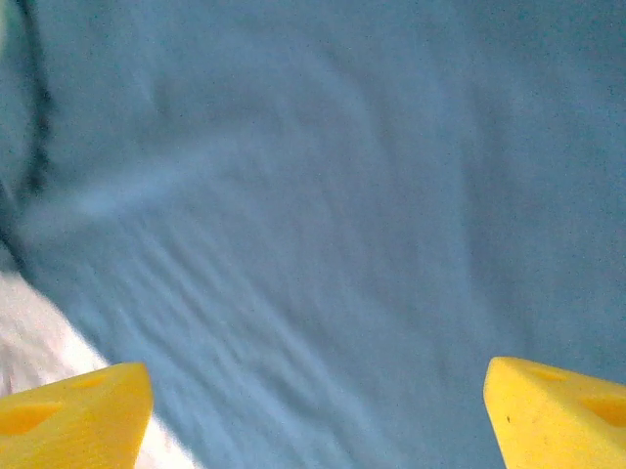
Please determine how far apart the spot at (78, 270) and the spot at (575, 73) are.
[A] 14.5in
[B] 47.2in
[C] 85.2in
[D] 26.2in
[A]
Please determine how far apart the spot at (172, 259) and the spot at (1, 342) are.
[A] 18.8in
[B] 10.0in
[B]
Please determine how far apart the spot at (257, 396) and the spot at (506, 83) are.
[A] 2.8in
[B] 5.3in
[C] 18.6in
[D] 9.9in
[D]
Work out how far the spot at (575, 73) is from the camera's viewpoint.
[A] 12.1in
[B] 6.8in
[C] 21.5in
[B]
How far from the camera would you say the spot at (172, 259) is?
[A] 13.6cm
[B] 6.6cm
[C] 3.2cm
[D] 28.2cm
[D]
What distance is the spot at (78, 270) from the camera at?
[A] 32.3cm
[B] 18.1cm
[A]
